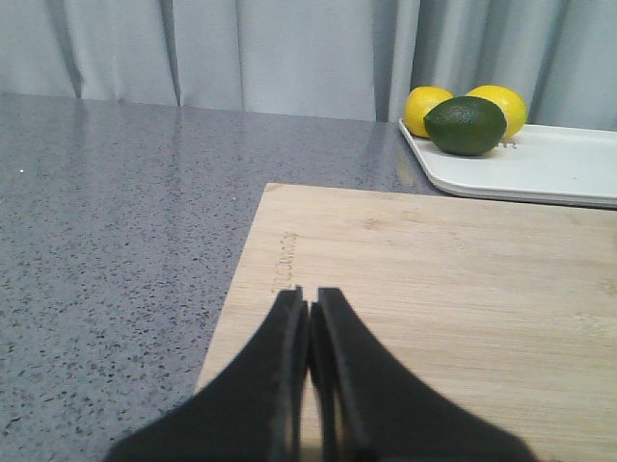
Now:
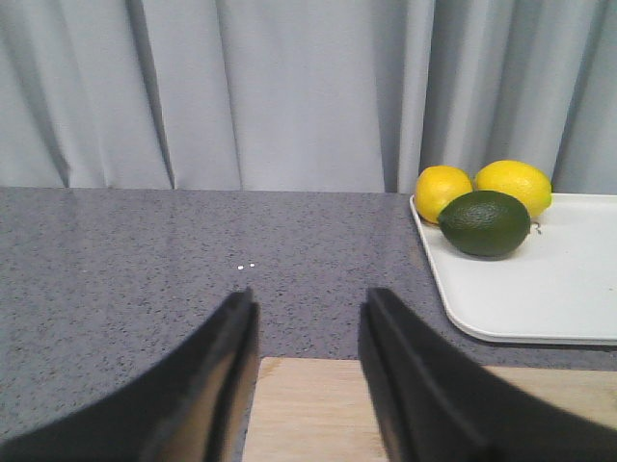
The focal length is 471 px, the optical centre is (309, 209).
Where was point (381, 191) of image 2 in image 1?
[373, 119]
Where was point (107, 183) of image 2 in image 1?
[117, 96]
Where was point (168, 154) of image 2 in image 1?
[176, 72]
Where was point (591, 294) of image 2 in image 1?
[558, 179]
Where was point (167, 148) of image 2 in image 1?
[176, 66]
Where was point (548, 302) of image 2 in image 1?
[519, 181]
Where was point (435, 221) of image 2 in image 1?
[422, 133]
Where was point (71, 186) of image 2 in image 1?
[83, 97]
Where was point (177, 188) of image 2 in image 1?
[183, 105]
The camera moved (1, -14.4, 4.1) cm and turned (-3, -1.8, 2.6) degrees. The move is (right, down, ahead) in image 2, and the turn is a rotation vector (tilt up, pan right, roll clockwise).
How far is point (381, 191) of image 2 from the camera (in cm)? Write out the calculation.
Same point in image 1: (373, 119)
Lens distortion: small
With the camera's turn undone = (373, 119) rotated by (3, 1.8, -2.6) degrees = (384, 89)
Parallax in y = 89 - 191 = -102 px
Pixels from centre = 89 - 209 = -120 px
Depth = (focal length * move down - pixels from centre * move ahead) / parallax = (471 * (-14.4) - (-120) * 4.1) / (-102) = (-6782.4 - (-492)) / (-102) = -6290.4 / (-102) = 61.7 cm
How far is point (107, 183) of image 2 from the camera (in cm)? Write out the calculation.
Same point in image 1: (117, 96)
Lens distortion: small
With the camera's turn undone = (117, 96) rotated by (3, 1.8, -2.6) degrees = (126, 80)
Parallax in y = 80 - 183 = -103 px
Pixels from centre = 80 - 209 = -129 px
Depth = (focal length * move down - pixels from centre * move ahead) / parallax = (471 * (-14.4) - (-129) * 4.1) / (-103) = (-6782.4 - (-528.9)) / (-103) = -6253.5 / (-103) = 60.7 cm
